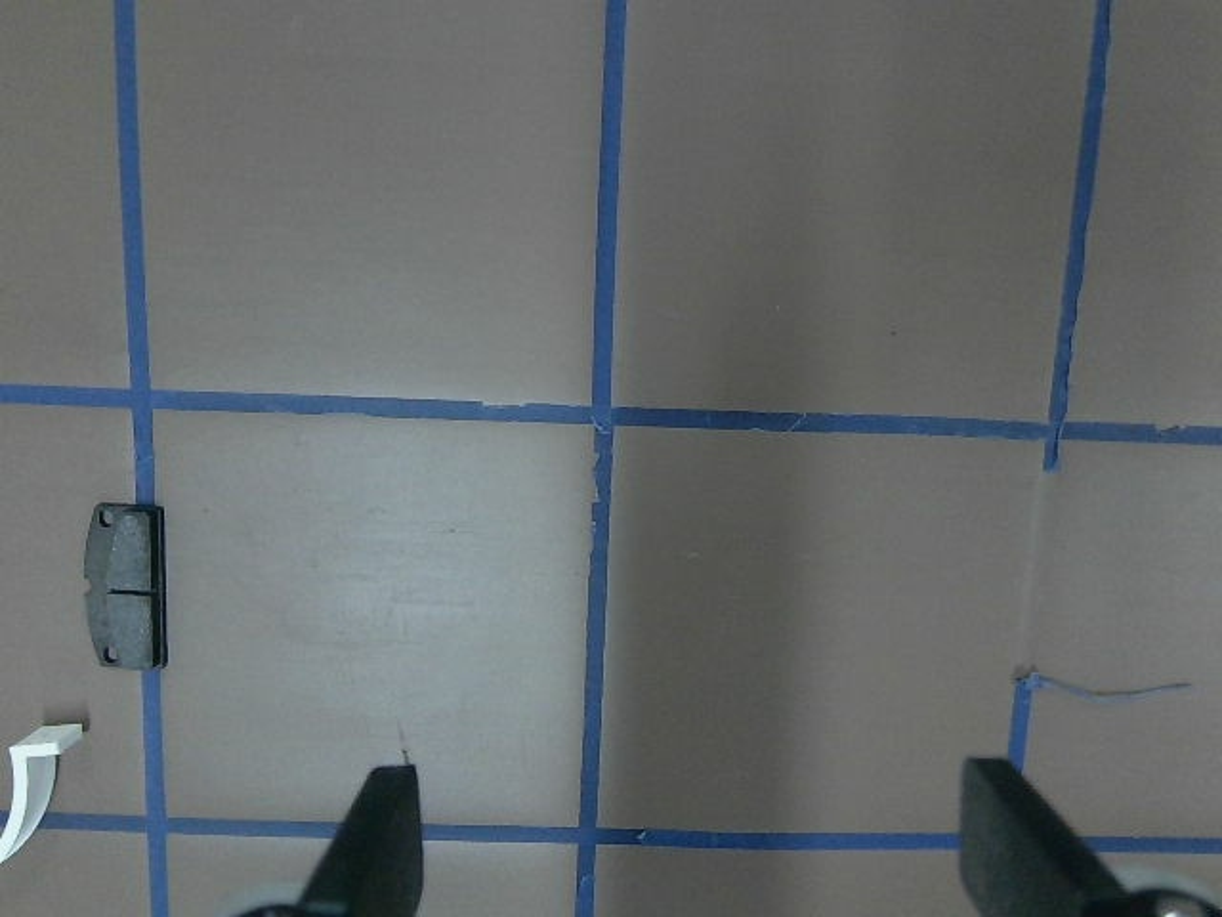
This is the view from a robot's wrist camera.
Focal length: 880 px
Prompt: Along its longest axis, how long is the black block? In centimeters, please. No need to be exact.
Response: 9 cm.

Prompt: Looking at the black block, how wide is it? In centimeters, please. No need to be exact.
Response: 4 cm.

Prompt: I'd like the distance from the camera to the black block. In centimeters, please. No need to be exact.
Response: 47 cm.

